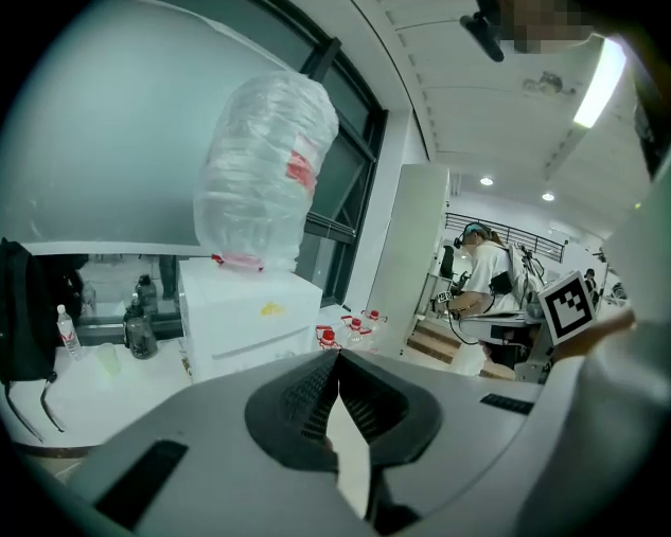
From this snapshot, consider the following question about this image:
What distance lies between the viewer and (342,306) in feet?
5.32

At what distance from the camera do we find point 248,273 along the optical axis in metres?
0.32

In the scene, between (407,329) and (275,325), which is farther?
(407,329)

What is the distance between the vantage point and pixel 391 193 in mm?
1363

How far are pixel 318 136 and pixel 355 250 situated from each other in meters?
1.29

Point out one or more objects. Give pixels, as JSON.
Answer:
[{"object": "clear plastic-wrapped bottle", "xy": [267, 167]}]

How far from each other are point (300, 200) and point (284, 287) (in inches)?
7.34

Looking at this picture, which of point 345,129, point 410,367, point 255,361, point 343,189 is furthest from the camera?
point 343,189

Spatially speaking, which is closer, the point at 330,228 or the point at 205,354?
the point at 205,354

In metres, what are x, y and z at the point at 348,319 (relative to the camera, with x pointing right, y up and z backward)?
(0.090, -0.362, -1.104)

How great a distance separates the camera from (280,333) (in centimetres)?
32.9

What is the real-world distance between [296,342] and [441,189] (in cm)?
148.7

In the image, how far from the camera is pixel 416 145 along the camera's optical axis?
153.5 cm

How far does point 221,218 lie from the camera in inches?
9.36

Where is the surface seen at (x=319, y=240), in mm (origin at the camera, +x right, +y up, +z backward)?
(-148, 258, -1477)

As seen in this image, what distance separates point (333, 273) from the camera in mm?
1684

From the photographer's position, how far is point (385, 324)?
1.27 m

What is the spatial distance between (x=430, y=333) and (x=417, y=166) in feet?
6.72
